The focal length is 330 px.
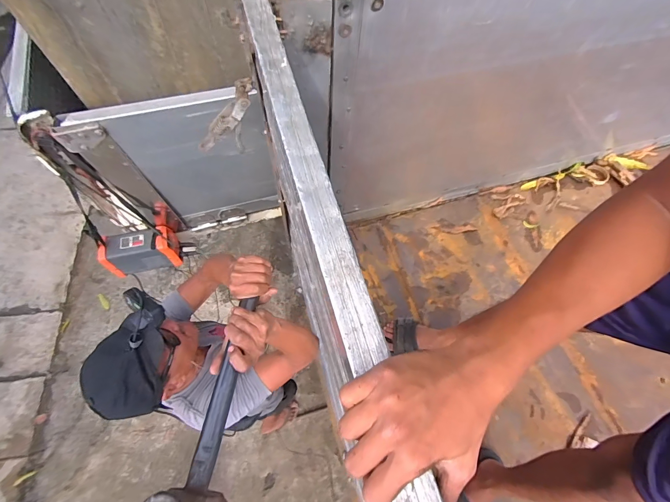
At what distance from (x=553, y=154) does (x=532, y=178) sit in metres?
0.109

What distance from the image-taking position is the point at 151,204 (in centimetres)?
118.3

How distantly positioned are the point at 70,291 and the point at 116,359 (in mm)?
2199

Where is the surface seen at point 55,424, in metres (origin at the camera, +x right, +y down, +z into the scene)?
(-1.650, 1.024, 1.948)

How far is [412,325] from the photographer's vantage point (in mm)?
1023

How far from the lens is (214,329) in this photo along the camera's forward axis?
98.0 centimetres

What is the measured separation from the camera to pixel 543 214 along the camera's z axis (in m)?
1.257

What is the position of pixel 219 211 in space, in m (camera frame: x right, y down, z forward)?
(-0.448, -0.155, 1.280)

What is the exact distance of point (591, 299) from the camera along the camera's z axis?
27.3 centimetres

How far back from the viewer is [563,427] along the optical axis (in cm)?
95.2

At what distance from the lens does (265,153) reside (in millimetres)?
1060

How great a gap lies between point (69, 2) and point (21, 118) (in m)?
0.280

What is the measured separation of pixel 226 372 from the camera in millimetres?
543

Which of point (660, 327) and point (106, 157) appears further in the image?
point (106, 157)

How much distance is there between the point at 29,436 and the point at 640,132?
3422 mm

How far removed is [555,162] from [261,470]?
2.063 m

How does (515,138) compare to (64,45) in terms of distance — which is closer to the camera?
(64,45)

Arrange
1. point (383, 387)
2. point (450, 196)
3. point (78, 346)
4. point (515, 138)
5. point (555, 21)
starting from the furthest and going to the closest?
1. point (78, 346)
2. point (450, 196)
3. point (515, 138)
4. point (555, 21)
5. point (383, 387)

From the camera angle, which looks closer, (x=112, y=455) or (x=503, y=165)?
(x=503, y=165)

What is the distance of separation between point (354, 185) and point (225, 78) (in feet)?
1.579

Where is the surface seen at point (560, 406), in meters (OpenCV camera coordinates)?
(0.674, 0.465, 0.984)

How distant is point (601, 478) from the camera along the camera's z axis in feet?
1.707

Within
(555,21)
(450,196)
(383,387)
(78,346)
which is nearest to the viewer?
(383,387)
